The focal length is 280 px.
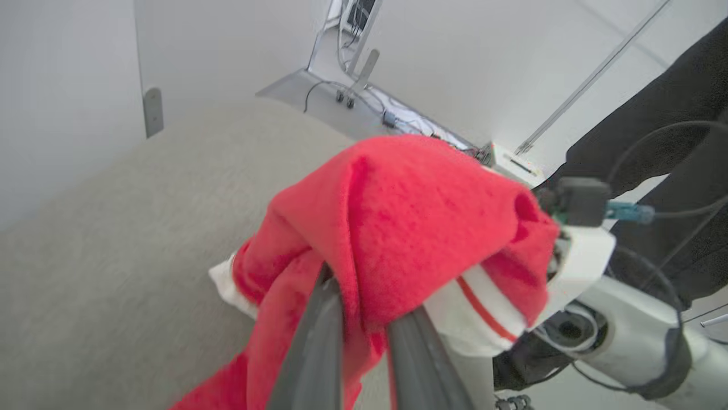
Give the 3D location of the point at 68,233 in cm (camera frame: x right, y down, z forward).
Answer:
(-26.0, 3.3, 23.8)

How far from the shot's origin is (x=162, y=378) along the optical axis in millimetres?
196

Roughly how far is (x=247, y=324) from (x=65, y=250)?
0.545ft

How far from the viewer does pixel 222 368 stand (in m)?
0.214

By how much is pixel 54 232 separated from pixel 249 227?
167 mm

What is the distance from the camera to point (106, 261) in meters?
0.235

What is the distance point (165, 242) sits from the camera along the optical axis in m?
0.269

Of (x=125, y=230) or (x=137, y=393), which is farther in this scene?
(x=125, y=230)

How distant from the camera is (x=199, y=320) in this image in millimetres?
233

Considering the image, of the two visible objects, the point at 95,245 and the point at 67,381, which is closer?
the point at 67,381

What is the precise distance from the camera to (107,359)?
18.9 cm

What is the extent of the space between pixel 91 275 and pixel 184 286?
0.070 metres

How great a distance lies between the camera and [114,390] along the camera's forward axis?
18.0cm

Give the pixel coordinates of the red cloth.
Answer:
[409, 216]

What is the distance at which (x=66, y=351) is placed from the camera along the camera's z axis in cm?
18.3

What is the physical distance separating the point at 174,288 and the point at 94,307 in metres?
0.055

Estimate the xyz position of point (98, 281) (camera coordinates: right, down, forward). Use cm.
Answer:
(-21.5, 7.0, 22.2)
